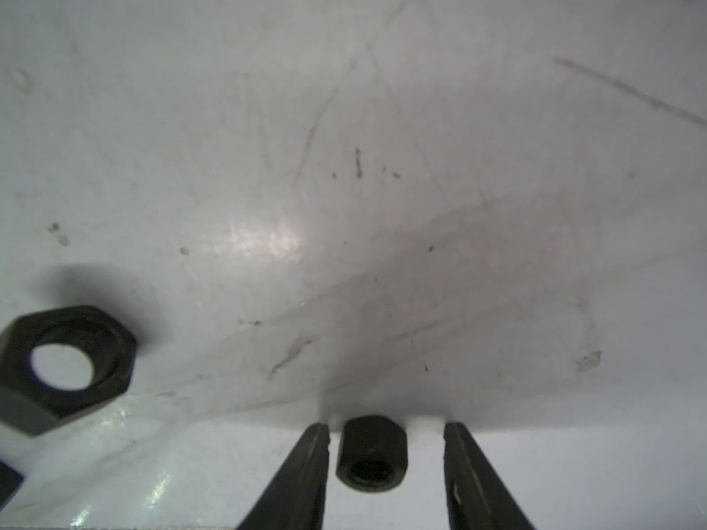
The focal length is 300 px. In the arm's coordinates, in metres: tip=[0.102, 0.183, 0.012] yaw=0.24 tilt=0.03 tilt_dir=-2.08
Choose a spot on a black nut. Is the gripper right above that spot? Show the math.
Black nut: at (371, 457)
Going straight down, the gripper lands at: (388, 439)
Error right in the image ≈ -0.005 m
Error up in the image ≈ -0.002 m
Image right, in the arm's axes = (cos(yaw), sin(yaw)) = (cos(0.24), sin(0.24)) = (0.971, 0.238)
Image up, in the arm's axes = (-sin(yaw), cos(yaw)) = (-0.238, 0.971)
Move = error right · image right + error up · image up = -0.005 · (0.971, 0.238) + (-0.002) · (-0.238, 0.971) = (-0.004, -0.003) m
Target = tip + move = (0.102, 0.183) + (-0.004, -0.003) = (0.098, 0.180) m
Length of the move = √((-0.004)² + (-0.003)²) = 0.005 m
Lined up (within 0.02 m)? 0.005 < 0.02, so yes
